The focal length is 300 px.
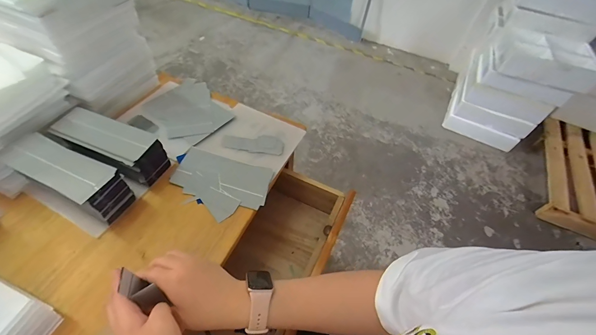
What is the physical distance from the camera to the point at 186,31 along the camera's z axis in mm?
2284

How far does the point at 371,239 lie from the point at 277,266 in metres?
0.834

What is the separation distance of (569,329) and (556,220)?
156.2cm

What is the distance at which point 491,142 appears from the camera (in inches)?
64.37

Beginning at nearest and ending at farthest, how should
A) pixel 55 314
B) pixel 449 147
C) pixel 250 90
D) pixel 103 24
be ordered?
1. pixel 55 314
2. pixel 103 24
3. pixel 449 147
4. pixel 250 90

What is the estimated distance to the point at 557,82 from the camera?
1198mm

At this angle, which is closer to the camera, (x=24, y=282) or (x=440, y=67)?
(x=24, y=282)

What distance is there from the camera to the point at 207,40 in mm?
2200

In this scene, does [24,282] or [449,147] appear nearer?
[24,282]

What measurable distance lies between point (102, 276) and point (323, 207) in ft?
1.359

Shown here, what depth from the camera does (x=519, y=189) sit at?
1.488 metres

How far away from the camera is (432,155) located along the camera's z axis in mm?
1615

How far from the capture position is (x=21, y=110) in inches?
16.54

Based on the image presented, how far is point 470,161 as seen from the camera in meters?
1.624

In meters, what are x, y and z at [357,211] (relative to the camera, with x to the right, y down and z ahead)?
(0.283, 0.210, 1.393)

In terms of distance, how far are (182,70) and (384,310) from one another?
207.3 centimetres

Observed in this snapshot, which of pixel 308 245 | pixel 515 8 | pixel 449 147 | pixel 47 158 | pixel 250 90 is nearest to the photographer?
pixel 47 158

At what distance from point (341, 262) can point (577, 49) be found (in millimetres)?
1258

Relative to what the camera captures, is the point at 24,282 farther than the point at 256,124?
No

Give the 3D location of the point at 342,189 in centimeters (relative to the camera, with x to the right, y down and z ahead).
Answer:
(22.6, 11.0, 148.1)

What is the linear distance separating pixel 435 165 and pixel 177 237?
145.8 cm

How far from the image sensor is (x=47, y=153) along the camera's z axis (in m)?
0.414

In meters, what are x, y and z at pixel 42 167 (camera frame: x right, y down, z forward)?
(-0.344, 0.000, 0.397)
